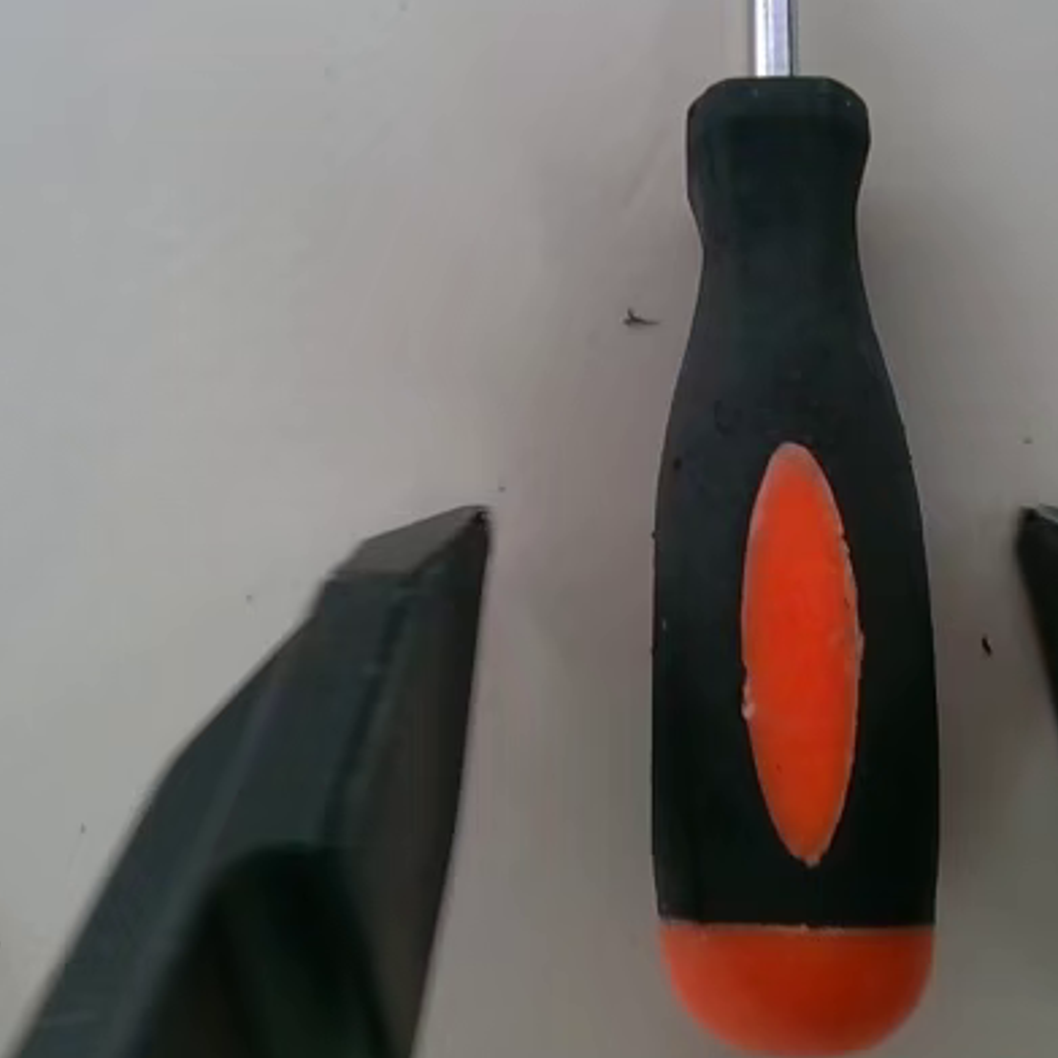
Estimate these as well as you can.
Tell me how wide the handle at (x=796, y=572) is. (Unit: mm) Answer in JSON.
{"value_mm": 21}

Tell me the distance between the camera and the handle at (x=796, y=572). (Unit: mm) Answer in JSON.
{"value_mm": 81}

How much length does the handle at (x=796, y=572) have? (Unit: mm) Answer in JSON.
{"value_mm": 81}

